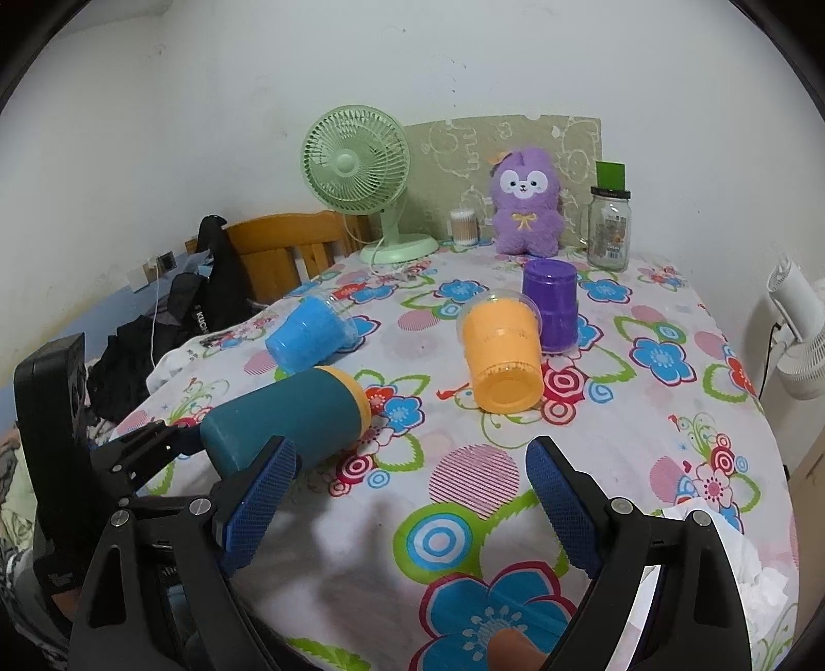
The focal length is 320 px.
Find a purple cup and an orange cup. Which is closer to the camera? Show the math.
Purple cup: at (548, 283), depth ≈ 25.7 cm
Orange cup: at (499, 324), depth ≈ 22.9 cm
Compare the depths: 22.9 < 25.7
Closer to the camera: orange cup
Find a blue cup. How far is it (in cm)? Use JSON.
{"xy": [319, 327], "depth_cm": 30.6}
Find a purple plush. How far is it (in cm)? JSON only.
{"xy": [525, 185], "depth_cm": 48.9}
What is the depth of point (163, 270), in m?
1.027
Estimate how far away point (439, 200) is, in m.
0.656
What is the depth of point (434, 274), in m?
0.515
